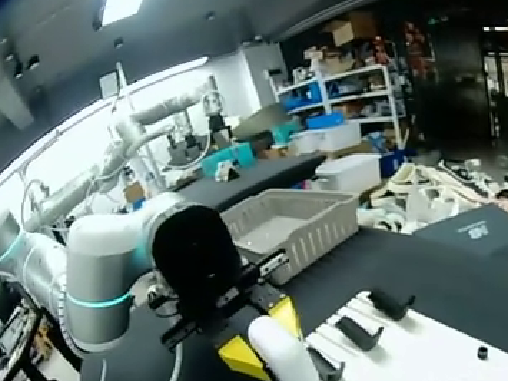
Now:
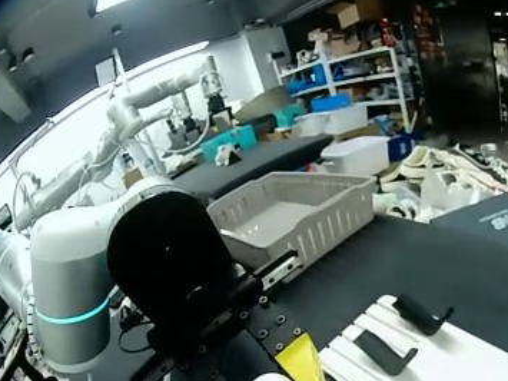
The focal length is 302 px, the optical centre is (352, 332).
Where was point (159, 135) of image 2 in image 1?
[159, 149]
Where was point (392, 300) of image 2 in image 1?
[367, 293]
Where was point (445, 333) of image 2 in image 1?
[410, 318]
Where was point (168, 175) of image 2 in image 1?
[169, 189]
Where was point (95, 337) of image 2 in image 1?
[117, 323]
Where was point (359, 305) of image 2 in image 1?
[341, 300]
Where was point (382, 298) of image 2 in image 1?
[360, 293]
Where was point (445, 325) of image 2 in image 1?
[410, 312]
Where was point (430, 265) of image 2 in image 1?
[403, 267]
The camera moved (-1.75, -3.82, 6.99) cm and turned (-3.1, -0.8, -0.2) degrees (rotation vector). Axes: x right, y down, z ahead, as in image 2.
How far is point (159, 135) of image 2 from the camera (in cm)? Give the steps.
Match in image 1: (159, 149)
Lens distortion: too large to triangulate
Depth by eye ≈ 254.8 cm
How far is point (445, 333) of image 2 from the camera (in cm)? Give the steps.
Match in image 1: (410, 318)
Lens distortion: small
Without the rotation = (410, 318) rotated by (3.1, 0.8, 0.2) degrees = (415, 302)
Parallax in y = 302 - 333 = -31 px
Pixels from centre = 302 - 332 = -30 px
Depth = (focal length * move down - pixels from centre * move ahead) / parallax = (302 * (-3.82) - (-30) * 6.99) / (-31) = (-1153.64 - (-209.7)) / (-31) = -943.94 / (-31) = 30.4 cm
